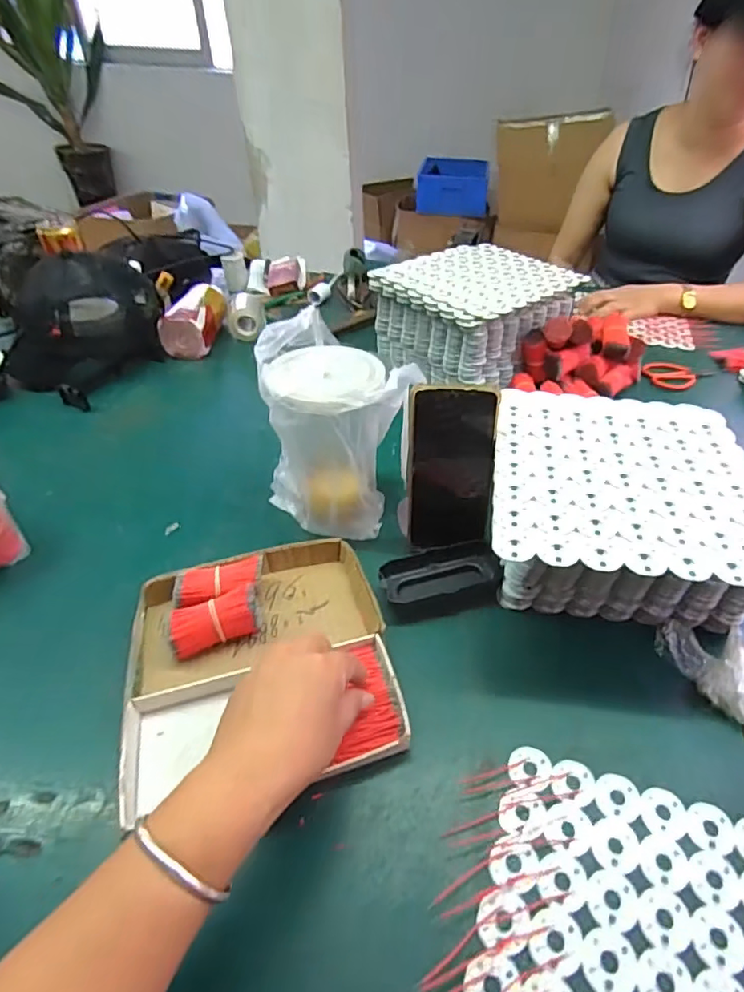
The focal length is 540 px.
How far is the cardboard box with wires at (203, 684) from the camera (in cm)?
42.6
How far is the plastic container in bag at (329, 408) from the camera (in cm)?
52.8
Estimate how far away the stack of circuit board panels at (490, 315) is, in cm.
82.8
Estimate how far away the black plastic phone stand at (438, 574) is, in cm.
52.0
